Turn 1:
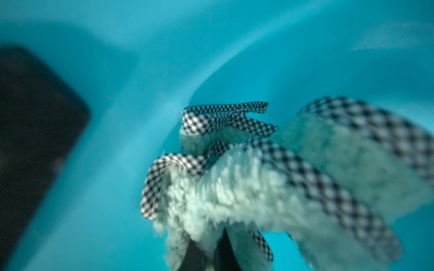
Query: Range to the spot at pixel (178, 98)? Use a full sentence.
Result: Looking through the camera, the spot at pixel (178, 98) is about 7.9 cm away.
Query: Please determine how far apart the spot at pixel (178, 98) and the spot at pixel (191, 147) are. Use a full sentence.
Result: The 3D distance between the spot at pixel (178, 98) and the spot at pixel (191, 147) comes to 2.7 cm.
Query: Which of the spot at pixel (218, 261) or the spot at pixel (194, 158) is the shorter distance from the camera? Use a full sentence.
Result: Comparing the spot at pixel (218, 261) and the spot at pixel (194, 158), the smaller distance from the camera belongs to the spot at pixel (218, 261).
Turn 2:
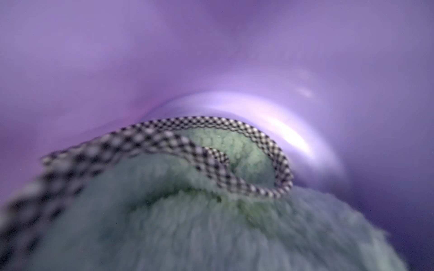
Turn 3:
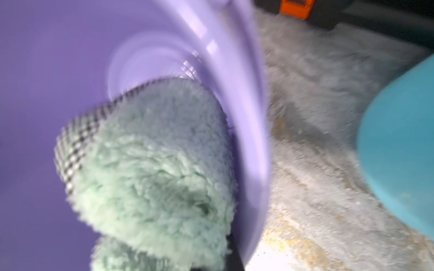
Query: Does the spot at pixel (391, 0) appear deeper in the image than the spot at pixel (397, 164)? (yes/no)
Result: Yes.
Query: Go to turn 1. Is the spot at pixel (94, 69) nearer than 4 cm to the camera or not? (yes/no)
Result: No.
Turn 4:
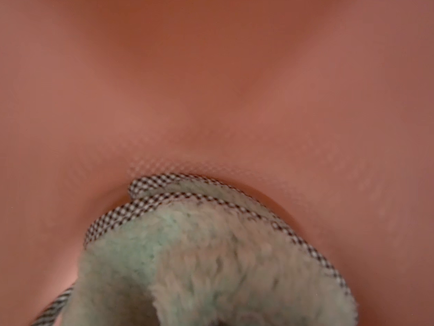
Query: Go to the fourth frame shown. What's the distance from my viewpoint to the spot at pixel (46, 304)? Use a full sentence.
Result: From the look of it, the spot at pixel (46, 304) is 7.0 cm from the camera.
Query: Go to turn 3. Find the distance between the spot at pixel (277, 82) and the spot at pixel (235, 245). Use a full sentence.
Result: Between the spot at pixel (277, 82) and the spot at pixel (235, 245), the distance is 22.9 cm.
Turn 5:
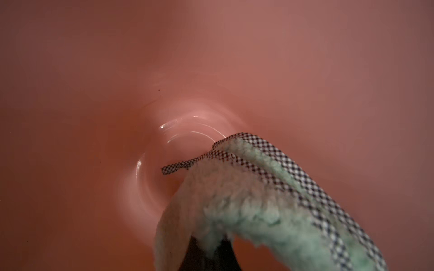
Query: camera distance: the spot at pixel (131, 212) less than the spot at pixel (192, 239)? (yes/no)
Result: No.
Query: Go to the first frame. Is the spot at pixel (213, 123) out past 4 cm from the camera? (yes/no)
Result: Yes.
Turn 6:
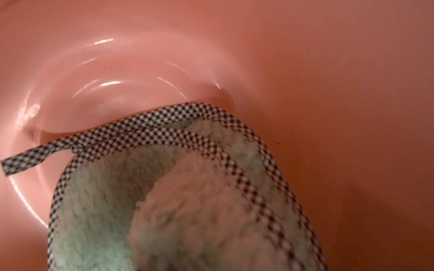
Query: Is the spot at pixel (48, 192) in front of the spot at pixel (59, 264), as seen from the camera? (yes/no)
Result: No.
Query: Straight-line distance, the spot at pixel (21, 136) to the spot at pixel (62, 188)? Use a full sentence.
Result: distance from the spot at pixel (21, 136) to the spot at pixel (62, 188) is roughly 3.4 cm
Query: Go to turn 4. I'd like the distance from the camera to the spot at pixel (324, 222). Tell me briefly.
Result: The depth of the spot at pixel (324, 222) is 7.4 cm.
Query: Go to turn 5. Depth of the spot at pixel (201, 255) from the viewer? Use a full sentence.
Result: The scene depth at the spot at pixel (201, 255) is 5.8 cm.
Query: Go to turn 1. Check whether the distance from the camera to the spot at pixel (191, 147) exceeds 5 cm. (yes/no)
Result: Yes.
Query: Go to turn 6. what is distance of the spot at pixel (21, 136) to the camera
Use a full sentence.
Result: The scene depth at the spot at pixel (21, 136) is 9.2 cm.
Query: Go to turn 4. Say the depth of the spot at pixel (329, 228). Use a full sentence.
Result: Looking through the camera, the spot at pixel (329, 228) is about 7.5 cm away.
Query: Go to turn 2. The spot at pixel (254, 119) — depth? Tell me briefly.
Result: The depth of the spot at pixel (254, 119) is 9.9 cm.
